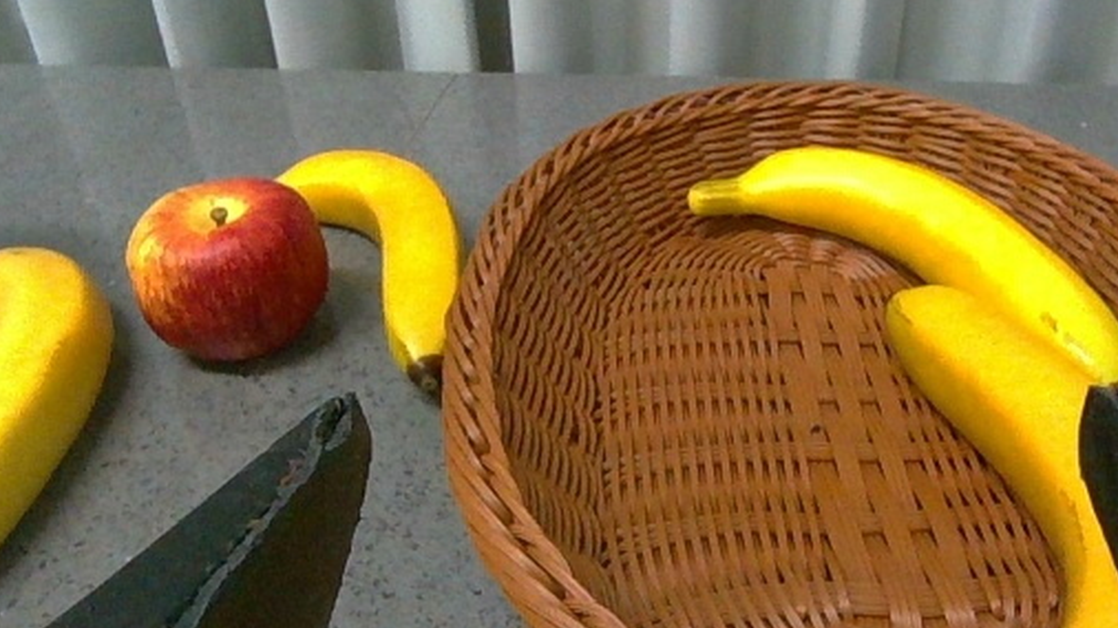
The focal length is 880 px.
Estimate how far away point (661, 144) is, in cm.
40.7
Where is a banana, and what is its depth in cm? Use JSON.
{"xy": [898, 206], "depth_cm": 37.0}
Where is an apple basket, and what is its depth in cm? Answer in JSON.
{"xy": [716, 498], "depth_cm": 27.9}
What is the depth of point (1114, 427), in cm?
9.1
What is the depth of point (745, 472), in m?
0.29
